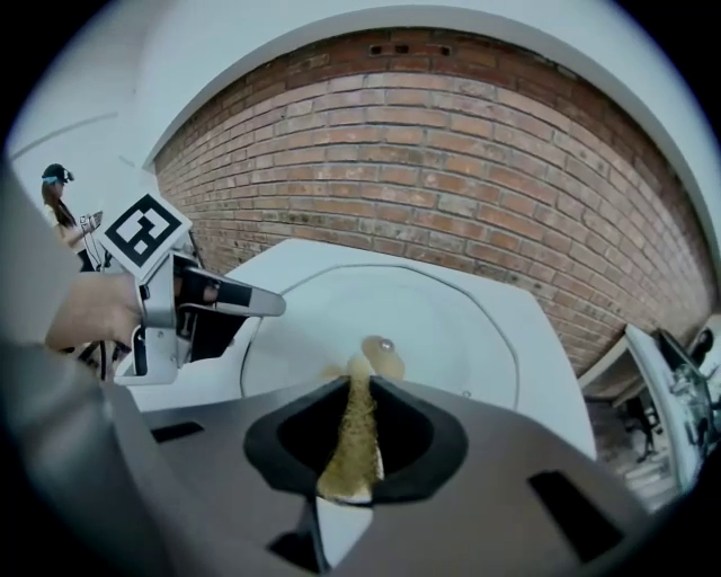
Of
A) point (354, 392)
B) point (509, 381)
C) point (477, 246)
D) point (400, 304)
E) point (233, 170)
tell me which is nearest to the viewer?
point (354, 392)

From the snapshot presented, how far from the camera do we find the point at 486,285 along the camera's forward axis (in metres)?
0.393

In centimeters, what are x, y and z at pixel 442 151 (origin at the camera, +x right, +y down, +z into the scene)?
(22.3, -38.6, 36.5)

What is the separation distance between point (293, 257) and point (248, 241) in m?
0.603

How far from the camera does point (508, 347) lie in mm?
240

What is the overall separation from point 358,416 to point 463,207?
557mm

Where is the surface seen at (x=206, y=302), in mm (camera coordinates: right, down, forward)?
(-134, 9, 118)

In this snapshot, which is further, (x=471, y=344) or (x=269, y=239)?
(x=269, y=239)

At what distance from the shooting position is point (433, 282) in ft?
1.277

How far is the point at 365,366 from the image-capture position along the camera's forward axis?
11.9 cm

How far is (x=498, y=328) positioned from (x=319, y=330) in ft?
1.100

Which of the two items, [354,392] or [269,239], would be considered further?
[269,239]

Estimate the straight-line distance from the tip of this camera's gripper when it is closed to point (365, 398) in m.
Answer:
0.020

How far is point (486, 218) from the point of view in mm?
418

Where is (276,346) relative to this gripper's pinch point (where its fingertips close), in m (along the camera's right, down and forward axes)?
(-0.119, 0.028, 0.126)

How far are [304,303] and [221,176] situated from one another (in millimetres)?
948

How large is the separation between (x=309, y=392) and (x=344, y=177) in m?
0.599

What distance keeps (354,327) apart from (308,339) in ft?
0.246

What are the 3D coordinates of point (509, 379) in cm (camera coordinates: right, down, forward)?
(22.6, 13.3, 19.4)

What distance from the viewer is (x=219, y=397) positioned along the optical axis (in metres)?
0.161

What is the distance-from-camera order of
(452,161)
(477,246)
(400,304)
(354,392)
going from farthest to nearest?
(477,246)
(452,161)
(400,304)
(354,392)

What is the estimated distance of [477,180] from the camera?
37.3 centimetres

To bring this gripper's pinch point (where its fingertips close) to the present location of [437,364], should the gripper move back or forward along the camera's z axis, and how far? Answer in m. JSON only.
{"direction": "forward", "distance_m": 0.115}

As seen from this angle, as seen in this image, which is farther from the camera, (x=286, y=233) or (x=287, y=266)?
(x=286, y=233)

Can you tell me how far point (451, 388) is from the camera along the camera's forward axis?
193 mm

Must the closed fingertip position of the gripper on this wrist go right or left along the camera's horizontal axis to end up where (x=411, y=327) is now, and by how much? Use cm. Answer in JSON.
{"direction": "right", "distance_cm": 9.2}

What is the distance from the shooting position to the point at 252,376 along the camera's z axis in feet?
0.628
